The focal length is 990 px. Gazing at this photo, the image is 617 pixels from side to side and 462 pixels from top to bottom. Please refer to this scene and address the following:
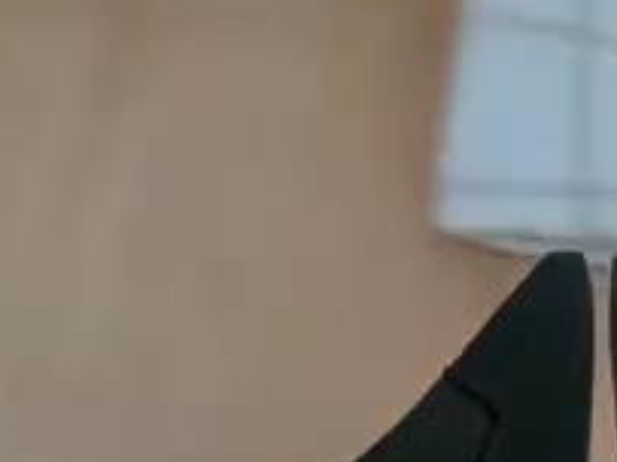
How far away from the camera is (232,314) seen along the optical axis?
254 millimetres

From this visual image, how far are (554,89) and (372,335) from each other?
0.273 ft

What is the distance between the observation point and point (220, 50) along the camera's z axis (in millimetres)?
275

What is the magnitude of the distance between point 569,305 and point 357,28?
20.2 cm

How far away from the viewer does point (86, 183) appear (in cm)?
26.2

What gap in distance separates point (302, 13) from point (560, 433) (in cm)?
22.7

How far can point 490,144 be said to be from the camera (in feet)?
0.853

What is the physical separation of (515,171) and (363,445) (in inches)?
3.10

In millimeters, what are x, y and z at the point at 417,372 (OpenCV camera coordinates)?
(28, 35, 252)

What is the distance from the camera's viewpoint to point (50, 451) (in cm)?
24.2

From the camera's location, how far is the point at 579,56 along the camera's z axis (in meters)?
0.268

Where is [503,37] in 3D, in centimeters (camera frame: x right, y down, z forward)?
(5.4, -5.4, 26.8)

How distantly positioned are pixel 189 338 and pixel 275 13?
0.093 m

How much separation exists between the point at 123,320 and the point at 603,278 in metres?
0.122

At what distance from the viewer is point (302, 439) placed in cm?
24.5

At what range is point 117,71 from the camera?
271 mm

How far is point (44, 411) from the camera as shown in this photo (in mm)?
245

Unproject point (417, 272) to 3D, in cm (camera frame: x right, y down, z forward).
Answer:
(2.9, 1.1, 26.1)
